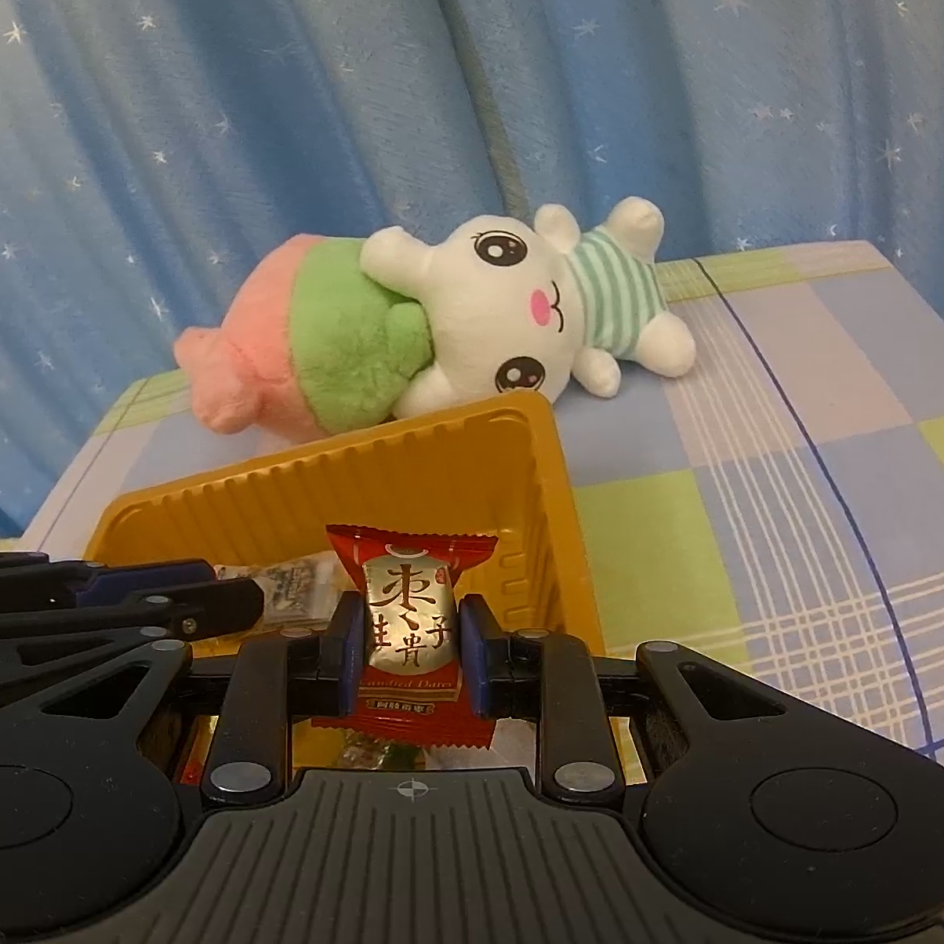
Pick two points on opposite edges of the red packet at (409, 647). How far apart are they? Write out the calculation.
Physical span ≈ 5.4 cm
Opposite edges: (403, 741), (417, 534)
Span in pixels = √((417 - 403)² + (741 - 534)²) = 207 px
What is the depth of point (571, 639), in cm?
9.4
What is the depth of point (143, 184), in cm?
52.0
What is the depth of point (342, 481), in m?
0.30
